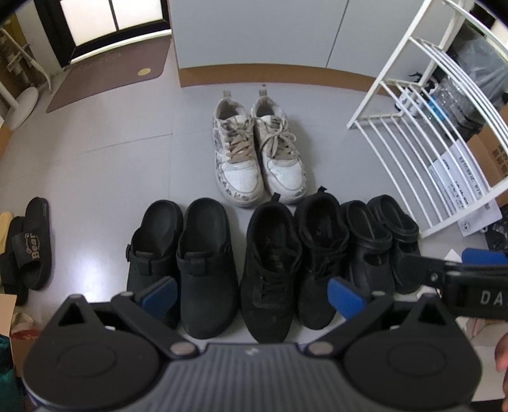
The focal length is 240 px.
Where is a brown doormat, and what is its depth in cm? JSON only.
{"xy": [138, 62], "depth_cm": 74.4}
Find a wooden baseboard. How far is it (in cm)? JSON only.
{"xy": [224, 73], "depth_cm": 65.9}
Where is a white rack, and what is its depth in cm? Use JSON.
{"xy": [411, 143], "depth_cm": 64.2}
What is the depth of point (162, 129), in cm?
61.8
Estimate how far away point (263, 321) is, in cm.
41.8
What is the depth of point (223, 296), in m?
0.427
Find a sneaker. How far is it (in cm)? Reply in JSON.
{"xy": [281, 162], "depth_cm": 52.6}
